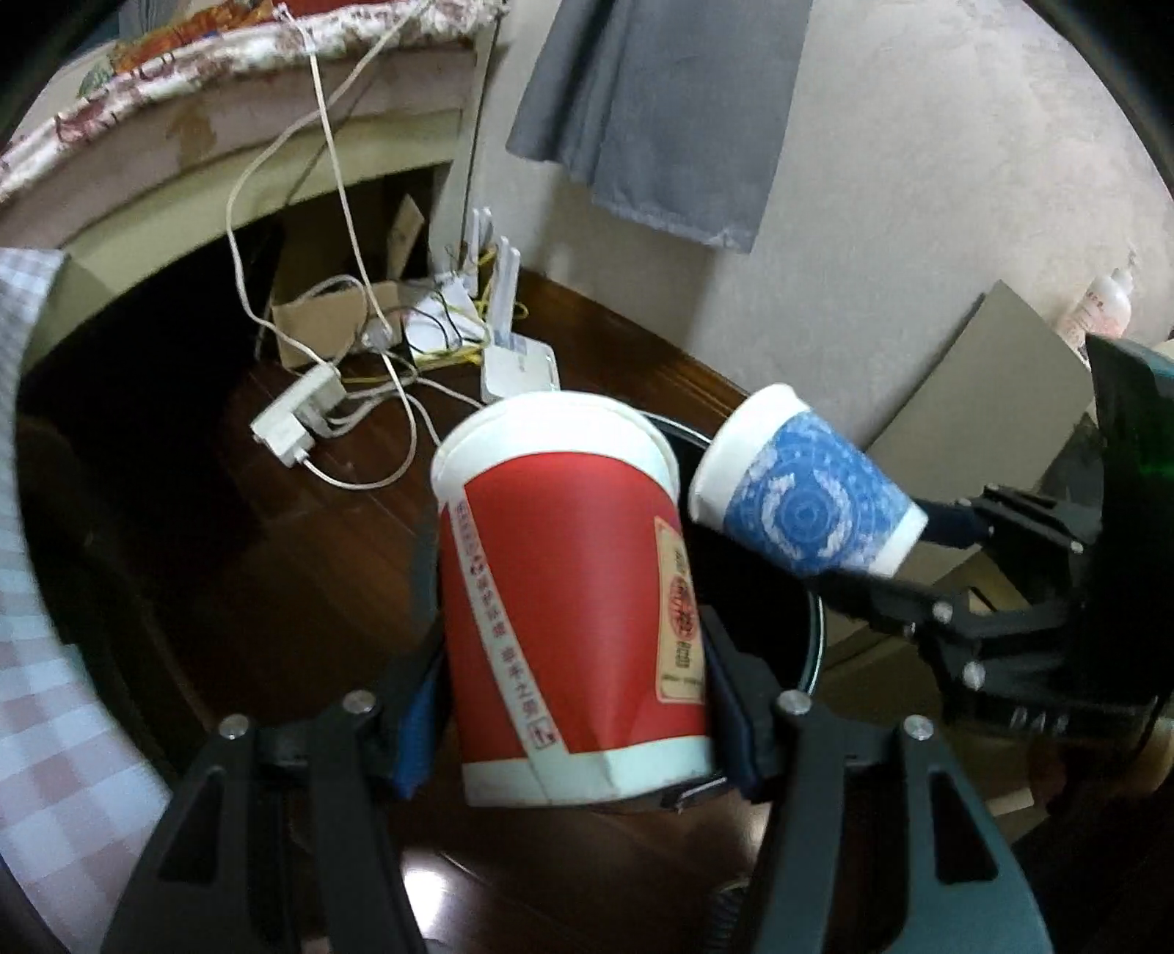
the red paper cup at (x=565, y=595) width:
56 mm
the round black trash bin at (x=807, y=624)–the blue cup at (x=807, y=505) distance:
130 mm
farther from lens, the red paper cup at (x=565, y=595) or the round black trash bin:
The round black trash bin
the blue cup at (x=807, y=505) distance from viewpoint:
146 mm
